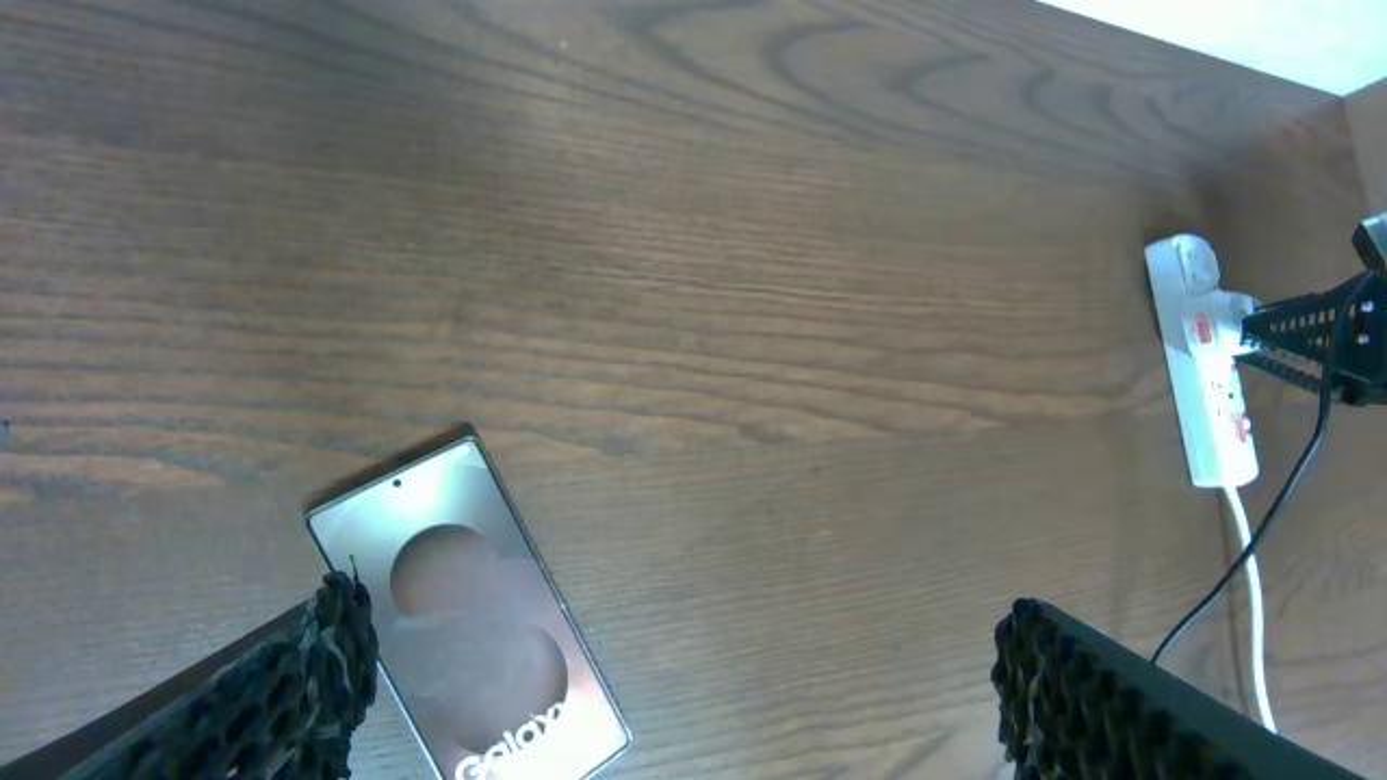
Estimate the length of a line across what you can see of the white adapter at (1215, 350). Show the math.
Real span ≈ 20.2 cm
Opposite edges: (1192, 237), (1243, 483)
Span in pixels = √((1243 - 1192)² + (483 - 237)²) = 251 px
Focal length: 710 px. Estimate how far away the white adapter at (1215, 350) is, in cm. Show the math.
Distance = focal length × real span / span in pixels = 710 × 20.2 / 251 = 57.1 cm
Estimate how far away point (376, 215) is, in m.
0.327
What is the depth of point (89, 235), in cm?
27.8
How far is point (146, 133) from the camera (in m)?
0.293
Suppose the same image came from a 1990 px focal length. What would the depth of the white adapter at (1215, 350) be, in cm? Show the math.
Distance = focal length × real span / span in pixels = 1990 × 20.2 / 251 = 160.2 cm
